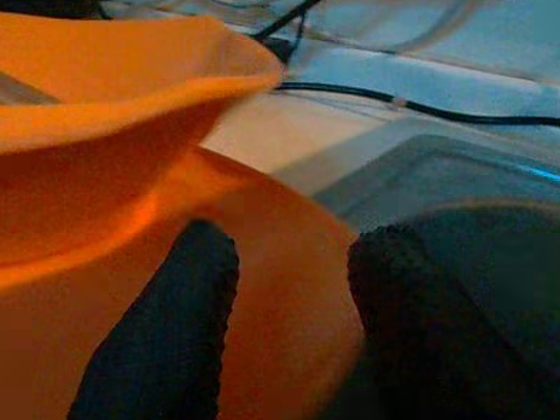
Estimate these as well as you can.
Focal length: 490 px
How far into the scene is point (127, 328), counting from the camera?
About 6.7 cm.
What's the spatial distance between point (548, 141) and point (421, 60)?
About 10.9 cm.
Point (164, 311) — depth?
About 7.0 cm.
which is nearer, point (505, 152) or point (193, 260)
Point (193, 260).
Estimate the camera's range to point (377, 40).
About 39.7 cm.
Tell me the distance from the camera to point (548, 141).
About 33.2 cm.
